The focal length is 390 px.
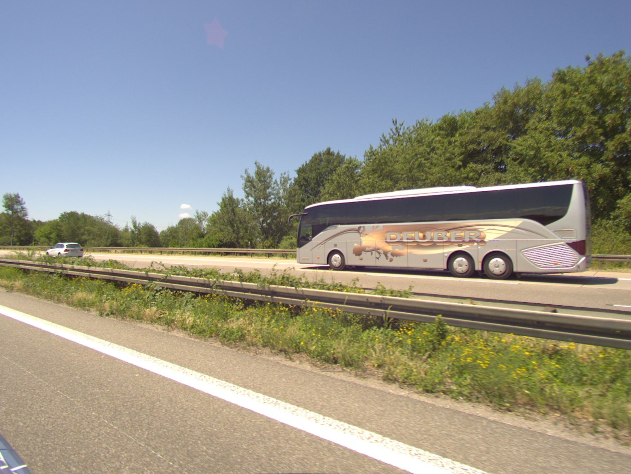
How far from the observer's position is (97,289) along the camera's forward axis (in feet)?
32.0

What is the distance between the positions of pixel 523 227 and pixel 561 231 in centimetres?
115

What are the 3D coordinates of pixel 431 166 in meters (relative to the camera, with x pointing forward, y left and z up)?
(31.36, -9.07, 5.42)

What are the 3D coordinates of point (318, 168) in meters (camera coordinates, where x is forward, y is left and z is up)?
(63.49, -0.40, 10.81)

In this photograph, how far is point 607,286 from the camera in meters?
13.1

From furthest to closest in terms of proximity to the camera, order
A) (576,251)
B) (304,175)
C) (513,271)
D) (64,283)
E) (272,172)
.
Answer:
1. (304,175)
2. (272,172)
3. (513,271)
4. (576,251)
5. (64,283)

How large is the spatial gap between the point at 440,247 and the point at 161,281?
457 inches

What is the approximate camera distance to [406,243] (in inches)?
683

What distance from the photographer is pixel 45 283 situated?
12.6 meters

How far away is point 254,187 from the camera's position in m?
40.6

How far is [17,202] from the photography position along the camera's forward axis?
7716 centimetres

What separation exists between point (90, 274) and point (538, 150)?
86.4 feet

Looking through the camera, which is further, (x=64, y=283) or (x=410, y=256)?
(x=410, y=256)

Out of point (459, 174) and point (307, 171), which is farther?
point (307, 171)

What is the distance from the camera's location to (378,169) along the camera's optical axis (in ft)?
107

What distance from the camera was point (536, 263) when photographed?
14.3 m

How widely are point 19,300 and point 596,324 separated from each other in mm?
11806

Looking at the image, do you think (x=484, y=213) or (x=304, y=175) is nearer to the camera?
(x=484, y=213)

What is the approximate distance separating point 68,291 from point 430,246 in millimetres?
13147

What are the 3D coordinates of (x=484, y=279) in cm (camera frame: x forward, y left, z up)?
(1545, -648, -157)

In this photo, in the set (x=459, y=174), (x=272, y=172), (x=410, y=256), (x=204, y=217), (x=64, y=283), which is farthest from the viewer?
(x=204, y=217)

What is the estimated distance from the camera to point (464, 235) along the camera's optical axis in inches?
624

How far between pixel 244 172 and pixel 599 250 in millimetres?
32293
